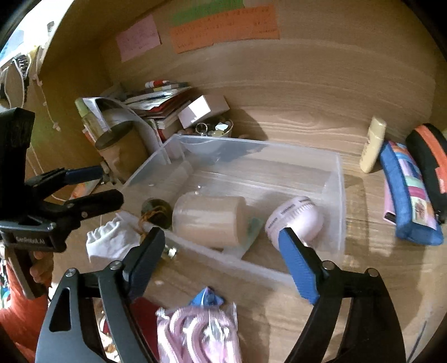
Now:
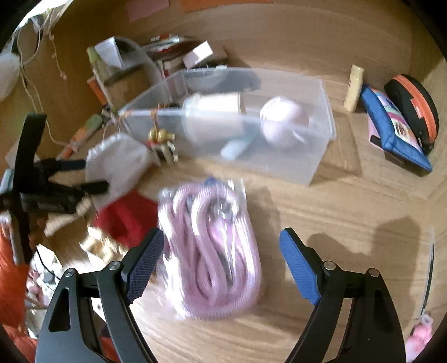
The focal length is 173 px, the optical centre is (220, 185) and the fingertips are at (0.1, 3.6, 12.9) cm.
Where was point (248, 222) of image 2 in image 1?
[237, 345]
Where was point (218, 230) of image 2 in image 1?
[210, 349]
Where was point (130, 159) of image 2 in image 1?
[127, 246]
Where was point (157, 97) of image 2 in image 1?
[153, 166]
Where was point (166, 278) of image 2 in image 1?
out of view
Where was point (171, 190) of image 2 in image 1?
[168, 311]
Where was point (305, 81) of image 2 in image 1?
[318, 154]
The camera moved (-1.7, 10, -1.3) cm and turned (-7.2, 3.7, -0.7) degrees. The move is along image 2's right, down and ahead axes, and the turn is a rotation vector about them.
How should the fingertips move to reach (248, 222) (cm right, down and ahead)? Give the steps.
Same point in image 1: (237, 345)
Lens distortion: too large to triangulate
Depth by eye ≈ 13.7 cm
Right of the camera = (x - centre x) * depth / focal length = (248 - 220) * 13.7 / 173 = 2.2 cm
Down from the camera = (y - centre y) * depth / focal length = (222 - 185) * 13.7 / 173 = 2.9 cm
Offset = (right, down, depth) - fingertips = (2.2, 2.9, 13.7) - (0.1, 3.6, 12.9) = (2.1, -0.7, 0.8) cm
Between the fingers? maybe
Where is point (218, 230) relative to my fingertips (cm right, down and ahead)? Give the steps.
Same point in image 1: (210, 349)
Lens distortion: too large to triangulate
Depth by eye ≈ 13.5 cm
Right of the camera = (x - centre x) * depth / focal length = (218 - 220) * 13.5 / 173 = -0.2 cm
Down from the camera = (y - centre y) * depth / focal length = (230 - 185) * 13.5 / 173 = 3.5 cm
Offset = (right, down, depth) - fingertips = (-0.2, 3.5, 13.5) - (0.1, 3.6, 12.9) = (-0.3, -0.1, 0.6) cm
Between the fingers? maybe
